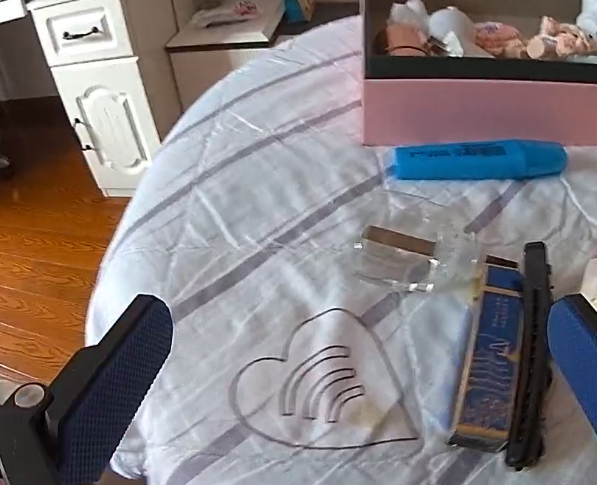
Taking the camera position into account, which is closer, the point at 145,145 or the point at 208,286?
the point at 208,286

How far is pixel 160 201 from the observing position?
25.0 centimetres

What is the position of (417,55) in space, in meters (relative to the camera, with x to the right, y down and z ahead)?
(0.065, -0.103, 0.232)

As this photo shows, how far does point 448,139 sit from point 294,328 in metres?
0.15

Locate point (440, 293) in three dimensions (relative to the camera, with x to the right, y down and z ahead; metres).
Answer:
(0.061, 0.023, 0.192)

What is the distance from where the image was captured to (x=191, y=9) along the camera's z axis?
122.8cm

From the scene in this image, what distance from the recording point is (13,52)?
1.66 m

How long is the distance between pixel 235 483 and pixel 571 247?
185mm

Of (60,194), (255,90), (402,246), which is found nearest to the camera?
(402,246)

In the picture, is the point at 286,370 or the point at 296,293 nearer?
the point at 286,370

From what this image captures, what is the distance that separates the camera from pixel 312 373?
17.3cm

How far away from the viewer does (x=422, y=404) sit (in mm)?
158

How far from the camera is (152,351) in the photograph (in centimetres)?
10.3

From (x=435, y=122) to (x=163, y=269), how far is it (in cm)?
17.5

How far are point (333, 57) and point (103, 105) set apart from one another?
3.174 feet

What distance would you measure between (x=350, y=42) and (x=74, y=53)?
936 millimetres

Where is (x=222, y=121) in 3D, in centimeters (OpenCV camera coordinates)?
(-5.3, -8.1, 30.0)

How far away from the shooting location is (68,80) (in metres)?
1.06

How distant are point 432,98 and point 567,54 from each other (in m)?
0.12

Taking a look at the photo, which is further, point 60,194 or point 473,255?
point 60,194

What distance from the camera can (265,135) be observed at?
0.926ft

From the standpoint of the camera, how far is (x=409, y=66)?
0.23 metres

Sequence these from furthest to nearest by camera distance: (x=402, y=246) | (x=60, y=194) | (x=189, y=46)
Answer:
(x=60, y=194) > (x=189, y=46) > (x=402, y=246)
